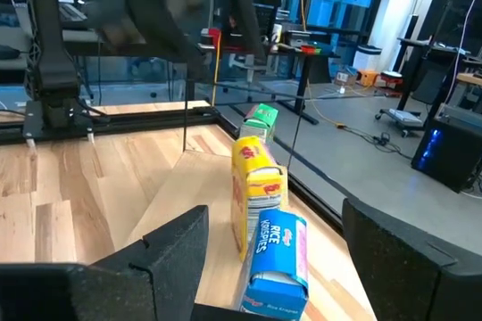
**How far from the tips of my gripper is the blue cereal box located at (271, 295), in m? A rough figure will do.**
0.08m

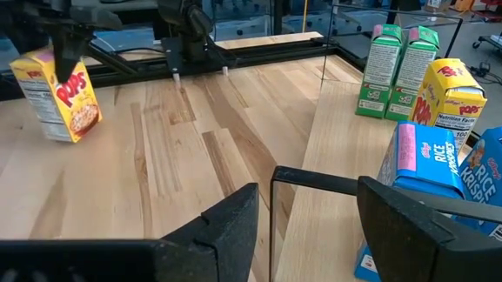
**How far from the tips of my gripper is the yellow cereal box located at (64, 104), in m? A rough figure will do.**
0.45m

